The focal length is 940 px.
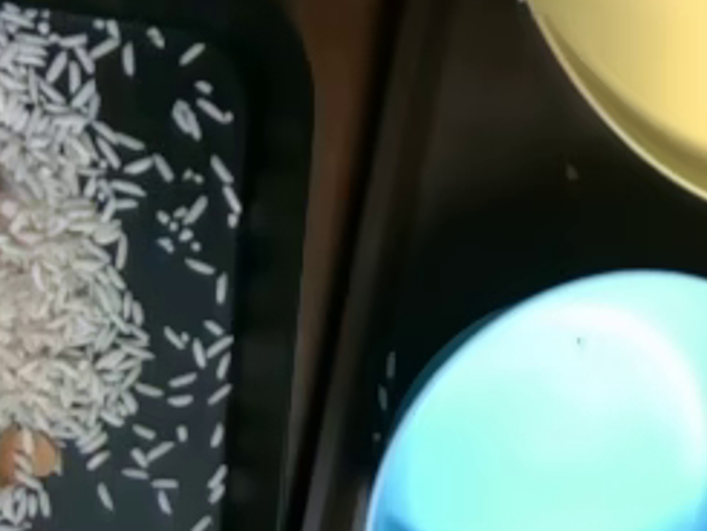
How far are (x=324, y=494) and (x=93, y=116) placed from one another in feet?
0.331

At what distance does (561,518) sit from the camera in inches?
9.58

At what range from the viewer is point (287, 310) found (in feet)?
0.736

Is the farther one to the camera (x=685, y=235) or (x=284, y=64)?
(x=685, y=235)

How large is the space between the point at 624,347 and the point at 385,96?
0.289 ft

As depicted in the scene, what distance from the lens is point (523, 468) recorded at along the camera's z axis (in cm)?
24.0

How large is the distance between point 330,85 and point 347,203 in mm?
27

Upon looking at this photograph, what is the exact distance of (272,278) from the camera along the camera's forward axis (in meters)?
0.225

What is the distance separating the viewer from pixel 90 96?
217mm

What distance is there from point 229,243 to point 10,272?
0.045m

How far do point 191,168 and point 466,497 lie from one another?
0.104 m

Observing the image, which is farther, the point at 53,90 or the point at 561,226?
the point at 561,226

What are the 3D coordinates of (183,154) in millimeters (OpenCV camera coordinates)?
(-36, -24, 222)

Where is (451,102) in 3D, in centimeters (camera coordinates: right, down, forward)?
(2.4, -3.9, 22.9)

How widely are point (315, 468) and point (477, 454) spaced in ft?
0.134

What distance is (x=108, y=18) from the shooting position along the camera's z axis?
21.6 centimetres

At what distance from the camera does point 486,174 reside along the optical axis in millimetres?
232

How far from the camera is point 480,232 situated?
233mm

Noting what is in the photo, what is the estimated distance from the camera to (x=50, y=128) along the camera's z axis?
216mm

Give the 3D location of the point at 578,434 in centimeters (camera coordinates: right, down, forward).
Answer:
(6.0, 4.5, 24.2)
